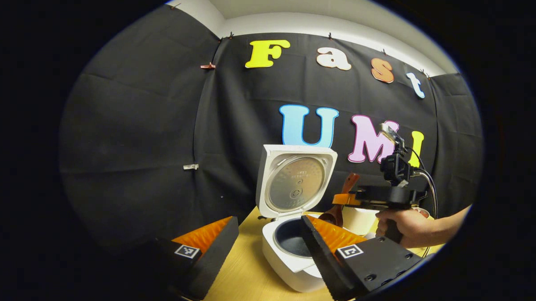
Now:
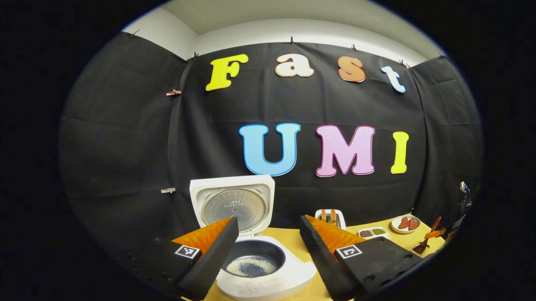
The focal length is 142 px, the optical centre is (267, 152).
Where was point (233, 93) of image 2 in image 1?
[274, 74]
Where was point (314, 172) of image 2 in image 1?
[346, 156]
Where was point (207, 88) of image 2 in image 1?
[246, 65]
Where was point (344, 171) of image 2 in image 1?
[371, 159]
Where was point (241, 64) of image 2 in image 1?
[283, 49]
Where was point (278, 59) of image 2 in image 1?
[319, 50]
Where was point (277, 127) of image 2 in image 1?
[318, 110]
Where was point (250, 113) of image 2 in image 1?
[291, 94]
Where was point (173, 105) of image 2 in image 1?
[206, 78]
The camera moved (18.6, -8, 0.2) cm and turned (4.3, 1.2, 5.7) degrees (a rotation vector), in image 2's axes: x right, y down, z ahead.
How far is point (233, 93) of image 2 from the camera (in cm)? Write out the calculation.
Same point in image 1: (274, 74)
Lens distortion: too large to triangulate
Estimated depth ≈ 77.5 cm
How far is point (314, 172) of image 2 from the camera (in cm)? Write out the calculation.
Same point in image 1: (346, 156)
Lens distortion: too large to triangulate
Estimated depth ≈ 71.2 cm
